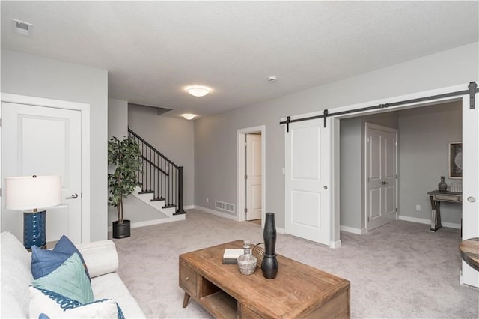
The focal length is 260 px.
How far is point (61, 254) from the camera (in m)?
1.482
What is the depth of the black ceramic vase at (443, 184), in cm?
516.2
